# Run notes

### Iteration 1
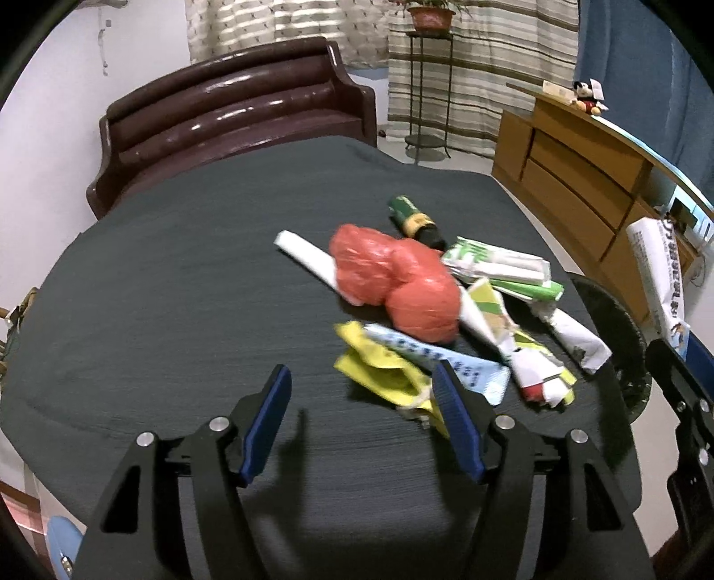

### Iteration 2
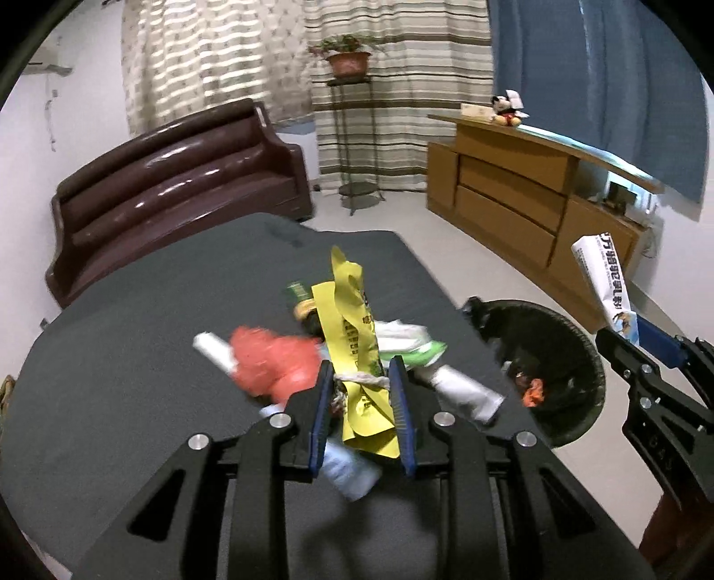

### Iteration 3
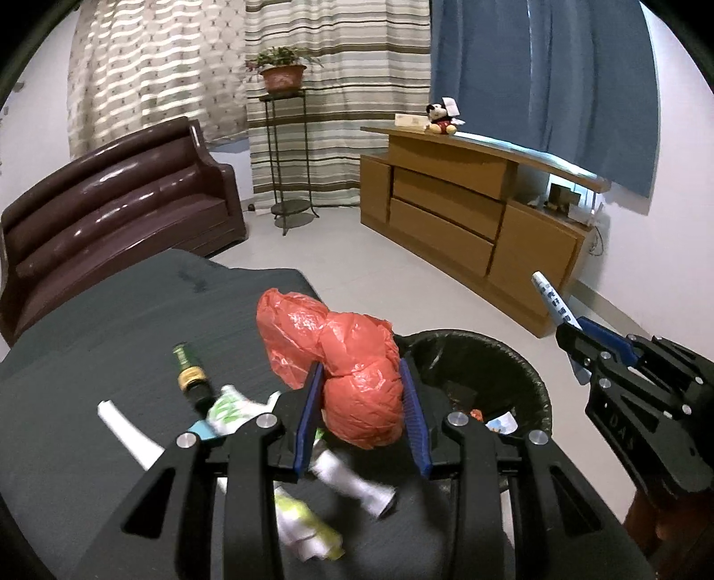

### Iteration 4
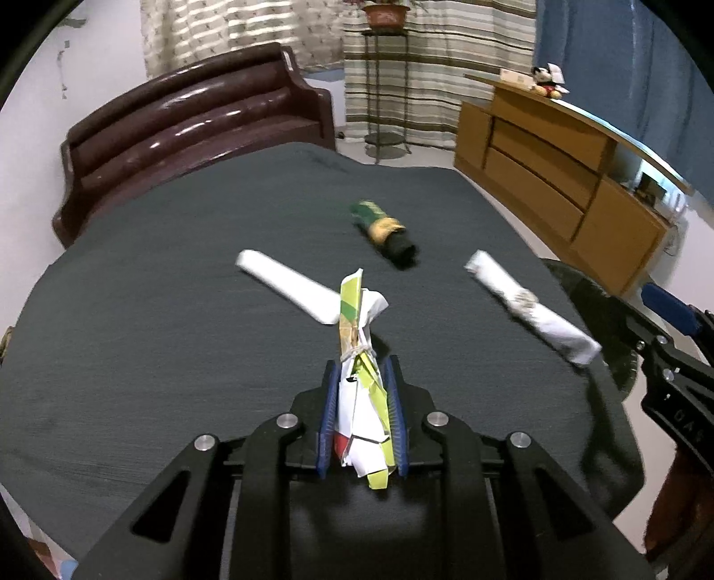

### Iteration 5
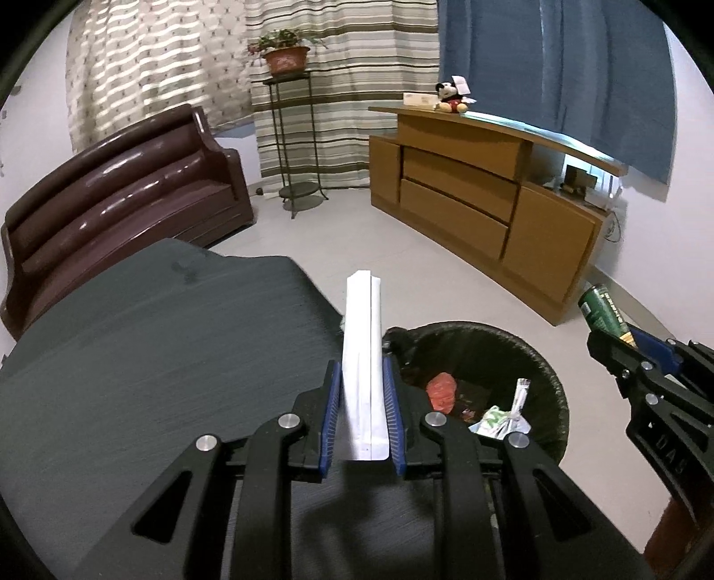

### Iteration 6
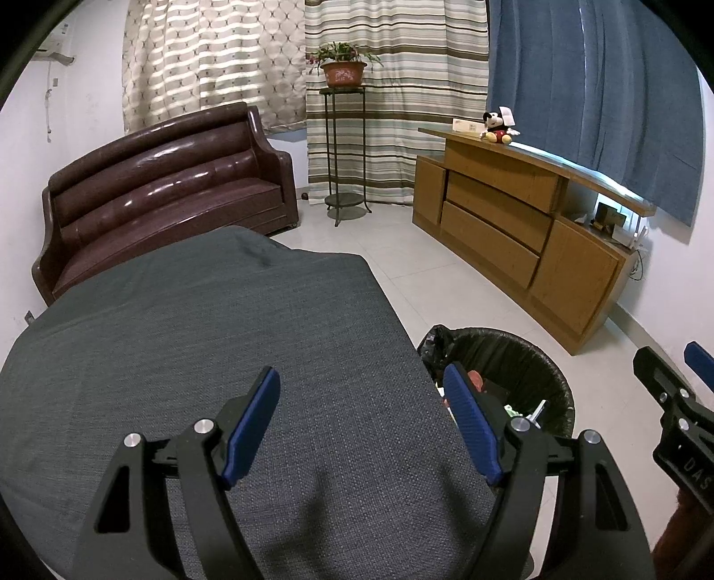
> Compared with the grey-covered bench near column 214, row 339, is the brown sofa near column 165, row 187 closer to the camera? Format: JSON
{"estimate": false}
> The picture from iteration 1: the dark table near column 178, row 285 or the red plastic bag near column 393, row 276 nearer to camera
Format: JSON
{"estimate": "red plastic bag"}
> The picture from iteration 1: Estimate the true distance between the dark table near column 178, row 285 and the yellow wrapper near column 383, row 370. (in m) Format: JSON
{"estimate_m": 0.186}
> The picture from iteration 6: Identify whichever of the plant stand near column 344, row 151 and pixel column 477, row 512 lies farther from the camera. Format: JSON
{"estimate": "plant stand near column 344, row 151"}
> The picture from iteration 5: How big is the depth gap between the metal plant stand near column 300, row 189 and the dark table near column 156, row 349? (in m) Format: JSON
{"estimate_m": 1.479}
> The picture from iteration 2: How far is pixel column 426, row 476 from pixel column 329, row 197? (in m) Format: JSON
{"estimate_m": 2.151}
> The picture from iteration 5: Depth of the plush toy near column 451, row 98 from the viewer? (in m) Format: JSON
{"estimate_m": 0.961}
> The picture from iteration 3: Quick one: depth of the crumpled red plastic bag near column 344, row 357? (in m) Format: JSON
{"estimate_m": 0.104}
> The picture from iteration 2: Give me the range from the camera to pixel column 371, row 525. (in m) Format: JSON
{"estimate_m": 0.116}
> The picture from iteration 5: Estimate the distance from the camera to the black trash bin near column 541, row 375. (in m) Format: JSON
{"estimate_m": 0.291}
